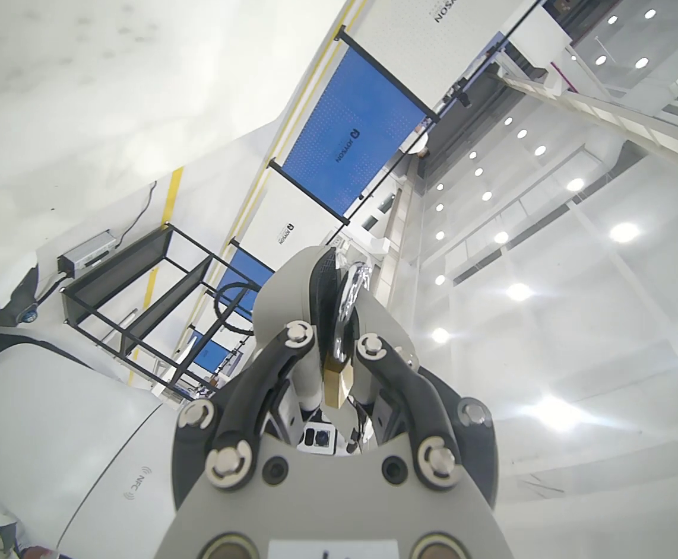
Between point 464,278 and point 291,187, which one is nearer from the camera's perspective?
point 291,187

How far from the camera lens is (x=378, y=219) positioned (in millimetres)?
7430

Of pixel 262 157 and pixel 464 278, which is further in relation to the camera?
pixel 464 278

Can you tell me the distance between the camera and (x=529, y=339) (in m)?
4.648

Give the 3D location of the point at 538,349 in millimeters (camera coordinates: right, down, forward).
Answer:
(3249, 1137, 4496)

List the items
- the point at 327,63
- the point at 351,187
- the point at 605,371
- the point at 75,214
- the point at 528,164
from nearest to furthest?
the point at 75,214 → the point at 327,63 → the point at 351,187 → the point at 605,371 → the point at 528,164

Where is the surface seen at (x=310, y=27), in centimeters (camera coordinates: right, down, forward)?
(-4.4, -38.1, 40.8)

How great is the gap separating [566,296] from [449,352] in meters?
2.161

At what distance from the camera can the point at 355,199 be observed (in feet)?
11.678

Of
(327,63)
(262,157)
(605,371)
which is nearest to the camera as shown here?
(327,63)

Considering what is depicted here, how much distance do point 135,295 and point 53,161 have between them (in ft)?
9.169

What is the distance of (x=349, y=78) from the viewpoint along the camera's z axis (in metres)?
2.767

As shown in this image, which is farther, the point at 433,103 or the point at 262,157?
the point at 262,157

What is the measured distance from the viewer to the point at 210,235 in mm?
3362

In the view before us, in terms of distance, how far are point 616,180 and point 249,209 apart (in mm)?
6115

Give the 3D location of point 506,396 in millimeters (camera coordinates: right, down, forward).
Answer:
(2786, 1940, 4619)

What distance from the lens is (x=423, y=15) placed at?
2383 mm

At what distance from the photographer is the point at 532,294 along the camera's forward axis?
4.928 meters

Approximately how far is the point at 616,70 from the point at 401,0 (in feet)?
16.184

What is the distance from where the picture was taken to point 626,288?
3929 millimetres

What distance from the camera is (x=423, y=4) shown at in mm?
2340

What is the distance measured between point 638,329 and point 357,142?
4605 mm

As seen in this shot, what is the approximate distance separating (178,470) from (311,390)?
0.045 meters
